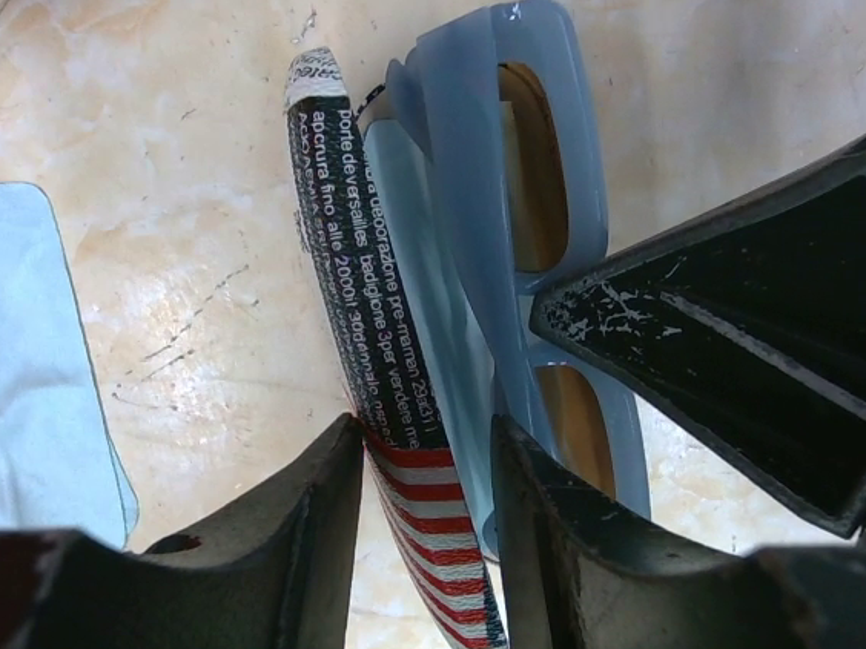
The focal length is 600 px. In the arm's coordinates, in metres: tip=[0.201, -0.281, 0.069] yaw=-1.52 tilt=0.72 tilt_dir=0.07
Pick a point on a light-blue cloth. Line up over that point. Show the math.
Light-blue cloth: pixel (19, 448)
Going straight down, the gripper lands at: (427, 430)
Error right in the image ≈ -0.147 m
Error up in the image ≈ -0.024 m
Image right, in the arm's axes = (cos(yaw), sin(yaw)) = (cos(-1.52), sin(-1.52)) = (0.051, -0.999)
Image up, in the arm's axes = (-sin(yaw), cos(yaw)) = (0.999, 0.051)
Move = error right × image right + error up × image up = -0.147 × (0.051, -0.999) + (-0.024) × (0.999, 0.051) = (-0.031, 0.146) m
New position = tip + move = (0.201, -0.281) + (-0.031, 0.146) = (0.170, -0.135) m
Distance to move = √((-0.031)² + 0.146²) = 0.149 m
Lined up already (within 0.02 m)? 0.149 ≥ 0.02, so no
